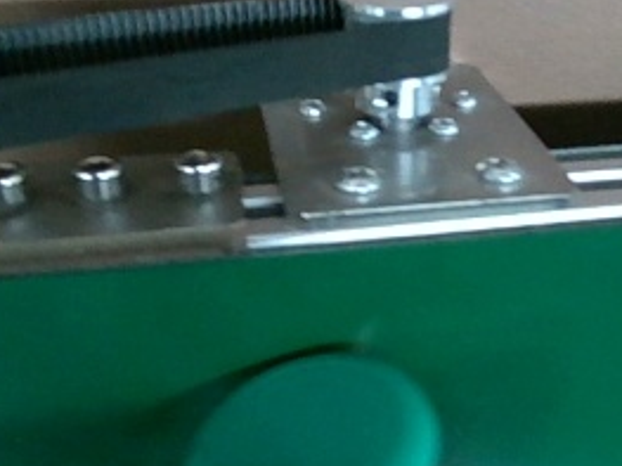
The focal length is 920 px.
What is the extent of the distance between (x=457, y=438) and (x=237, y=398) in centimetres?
4.3

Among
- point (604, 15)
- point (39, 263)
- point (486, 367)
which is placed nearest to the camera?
point (39, 263)

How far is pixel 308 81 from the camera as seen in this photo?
16.0 centimetres

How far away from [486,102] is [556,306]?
4.9cm

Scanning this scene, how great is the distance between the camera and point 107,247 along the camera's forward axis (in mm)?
142

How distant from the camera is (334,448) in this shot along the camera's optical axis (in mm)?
153

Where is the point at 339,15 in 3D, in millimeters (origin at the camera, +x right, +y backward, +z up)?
(6, -169, 39)

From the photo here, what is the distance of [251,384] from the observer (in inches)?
6.18

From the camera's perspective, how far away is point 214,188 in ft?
0.492

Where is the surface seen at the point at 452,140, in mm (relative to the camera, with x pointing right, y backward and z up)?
(26, -169, 17)

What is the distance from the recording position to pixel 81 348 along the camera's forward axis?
0.149 m

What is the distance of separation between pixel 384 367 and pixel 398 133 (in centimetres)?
4.4

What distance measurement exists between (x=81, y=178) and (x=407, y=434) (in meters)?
0.067

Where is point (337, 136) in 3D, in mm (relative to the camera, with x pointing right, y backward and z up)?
(5, -168, 17)

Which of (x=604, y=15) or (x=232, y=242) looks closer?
(x=232, y=242)

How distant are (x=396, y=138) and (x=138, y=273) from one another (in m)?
0.054

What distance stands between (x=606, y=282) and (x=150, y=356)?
0.079 meters

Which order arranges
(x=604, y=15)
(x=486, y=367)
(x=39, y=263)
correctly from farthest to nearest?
(x=604, y=15) → (x=486, y=367) → (x=39, y=263)

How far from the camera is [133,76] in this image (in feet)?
0.485

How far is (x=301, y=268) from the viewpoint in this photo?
14.7cm

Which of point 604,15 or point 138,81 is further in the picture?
point 604,15

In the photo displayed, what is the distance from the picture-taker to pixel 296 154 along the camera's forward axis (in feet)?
0.530

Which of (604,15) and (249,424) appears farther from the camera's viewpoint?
(604,15)
